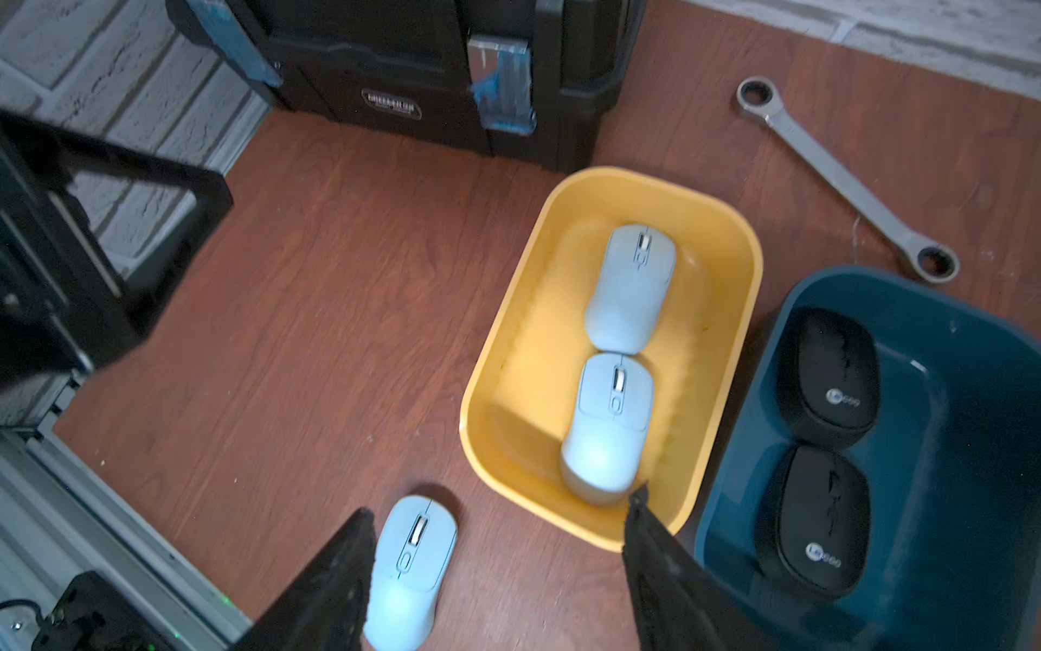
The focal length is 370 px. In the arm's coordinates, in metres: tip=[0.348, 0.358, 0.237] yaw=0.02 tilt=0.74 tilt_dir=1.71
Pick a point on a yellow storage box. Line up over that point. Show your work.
Yellow storage box: at (522, 389)
Where the gripper would land: (538, 464)
Error right in the picture ≈ -0.013 m
Error up in the picture ≈ 0.058 m
Picture right, in the arm's axes = (cos(yaw), sin(yaw)) = (cos(0.02), sin(0.02)) = (1.000, 0.020)
Picture up, in the arm's axes = (-sin(yaw), cos(yaw)) = (-0.020, 1.000)
Move = error right × picture right + error up × picture up = -0.013 × (1.000, 0.020) + 0.058 × (-0.020, 1.000) = (-0.014, 0.058) m
New position = tip + move = (0.348, 0.358) + (-0.014, 0.058) = (0.334, 0.416) m
Length of the move = √((-0.014)² + 0.058²) = 0.060 m
Lined up before moving (within 0.02 m)? 0.060 ≥ 0.02, so no
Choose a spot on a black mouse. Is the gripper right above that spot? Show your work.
Black mouse: at (829, 391)
Where the gripper would land: (538, 464)
Error right in the picture ≈ 0.214 m
Error up in the picture ≈ 0.053 m
Picture right, in the arm's axes = (cos(yaw), sin(yaw)) = (cos(0.02), sin(0.02)) = (1.000, 0.020)
Picture up, in the arm's axes = (-sin(yaw), cos(yaw)) = (-0.020, 1.000)
Move = error right × picture right + error up × picture up = 0.214 × (1.000, 0.020) + 0.053 × (-0.020, 1.000) = (0.213, 0.057) m
New position = tip + move = (0.348, 0.358) + (0.213, 0.057) = (0.561, 0.415) m
Length of the move = √(0.213² + 0.057²) = 0.220 m
Lined up (within 0.02 m)? 0.220 ≥ 0.02, so no
